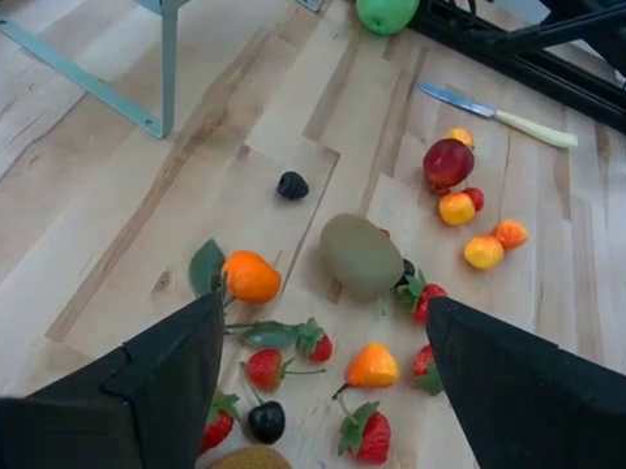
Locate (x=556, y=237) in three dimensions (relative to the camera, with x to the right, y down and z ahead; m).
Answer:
(0.256, 0.004, 0.458)

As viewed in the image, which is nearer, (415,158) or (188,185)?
(188,185)

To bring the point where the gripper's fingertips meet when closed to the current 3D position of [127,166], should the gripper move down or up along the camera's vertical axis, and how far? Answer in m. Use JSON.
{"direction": "up", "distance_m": 0.076}

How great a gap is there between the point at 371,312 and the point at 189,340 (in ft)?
0.90

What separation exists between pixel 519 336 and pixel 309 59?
45.9cm

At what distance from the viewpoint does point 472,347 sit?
0.09 m

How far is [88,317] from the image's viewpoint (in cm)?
27.2

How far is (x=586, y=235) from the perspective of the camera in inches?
18.71

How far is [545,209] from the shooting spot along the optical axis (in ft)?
1.56

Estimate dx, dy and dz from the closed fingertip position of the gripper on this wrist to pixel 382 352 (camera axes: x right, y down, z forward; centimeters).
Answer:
(4.5, 6.4, 19.2)

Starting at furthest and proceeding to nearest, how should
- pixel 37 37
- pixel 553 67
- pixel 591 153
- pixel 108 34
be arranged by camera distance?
pixel 553 67, pixel 591 153, pixel 108 34, pixel 37 37

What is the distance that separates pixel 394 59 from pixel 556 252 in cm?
29.4

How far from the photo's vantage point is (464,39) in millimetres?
579

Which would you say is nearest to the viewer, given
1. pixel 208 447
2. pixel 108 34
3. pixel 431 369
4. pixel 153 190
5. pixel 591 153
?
pixel 208 447

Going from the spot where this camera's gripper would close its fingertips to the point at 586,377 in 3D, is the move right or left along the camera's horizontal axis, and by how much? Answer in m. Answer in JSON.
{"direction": "right", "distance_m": 0.038}

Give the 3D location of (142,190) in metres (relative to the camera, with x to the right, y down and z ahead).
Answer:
(-0.137, -0.035, 0.332)

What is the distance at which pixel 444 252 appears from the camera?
39.9 cm

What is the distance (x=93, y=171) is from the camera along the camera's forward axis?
1.073 feet

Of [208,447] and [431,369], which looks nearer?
[208,447]

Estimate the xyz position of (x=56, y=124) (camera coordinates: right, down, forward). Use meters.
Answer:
(-0.213, -0.092, 0.337)

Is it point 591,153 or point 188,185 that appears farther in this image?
point 591,153

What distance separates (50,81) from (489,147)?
46.1 centimetres

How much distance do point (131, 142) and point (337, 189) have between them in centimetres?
18.7

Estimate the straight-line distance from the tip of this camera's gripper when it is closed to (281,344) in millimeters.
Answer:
201

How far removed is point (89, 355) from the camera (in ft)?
0.86

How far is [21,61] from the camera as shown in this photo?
0.36 meters

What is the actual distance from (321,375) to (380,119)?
28.9 centimetres
